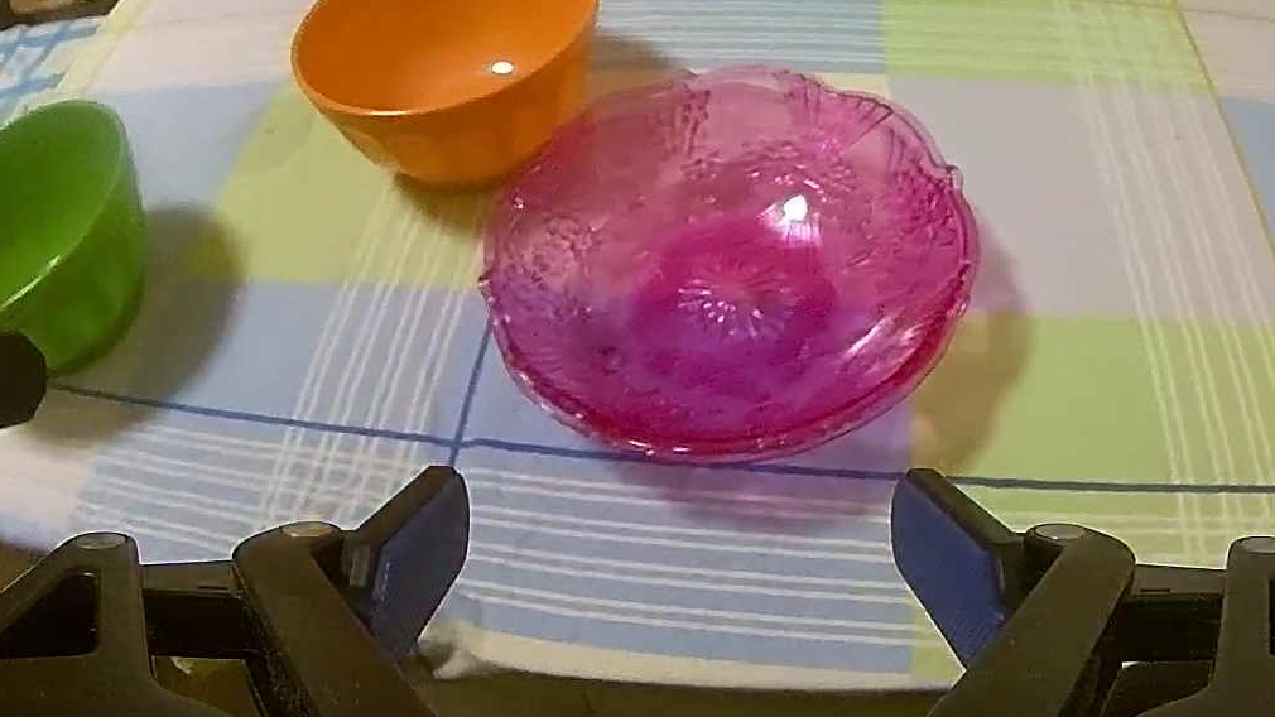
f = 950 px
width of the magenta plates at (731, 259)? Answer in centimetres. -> Probably around 17.6 cm.
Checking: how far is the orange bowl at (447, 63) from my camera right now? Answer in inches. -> I'd estimate 18.8 in.
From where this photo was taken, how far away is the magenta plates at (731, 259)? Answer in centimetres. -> It's about 38.0 cm away.
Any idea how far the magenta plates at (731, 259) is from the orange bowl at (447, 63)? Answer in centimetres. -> Around 20.1 cm.
